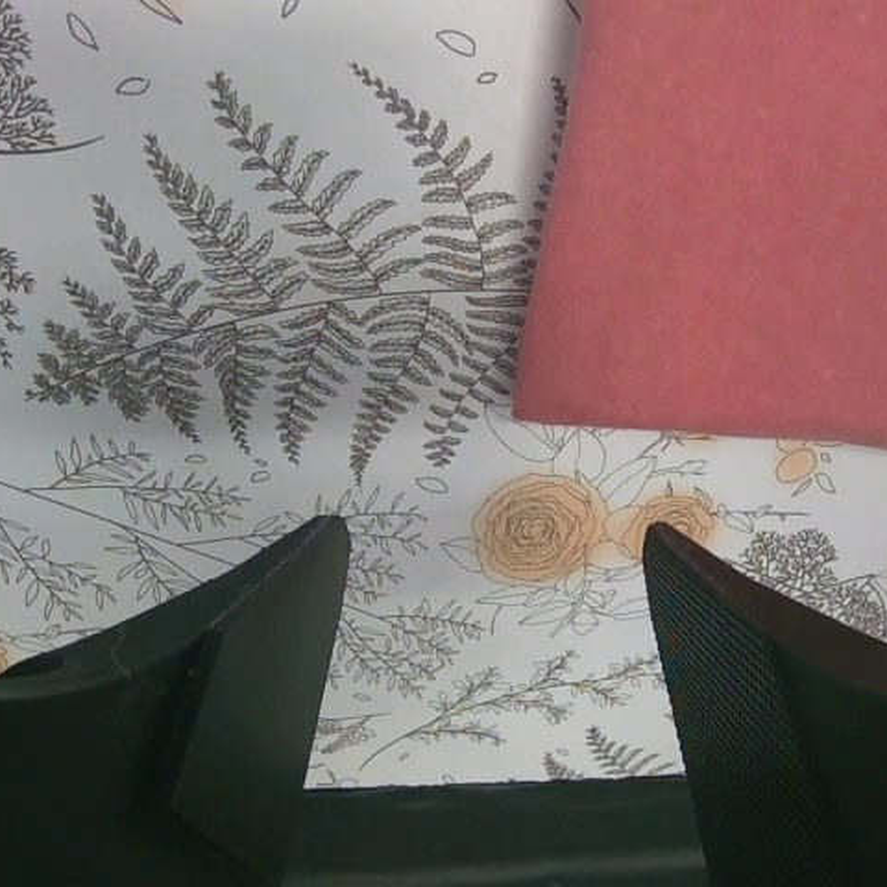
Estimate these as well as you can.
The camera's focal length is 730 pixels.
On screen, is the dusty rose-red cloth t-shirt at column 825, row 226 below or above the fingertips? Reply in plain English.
The dusty rose-red cloth t-shirt at column 825, row 226 appears above the fingertips in the photo.
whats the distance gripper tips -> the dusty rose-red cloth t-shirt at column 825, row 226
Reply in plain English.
That's about 10.5 cm.
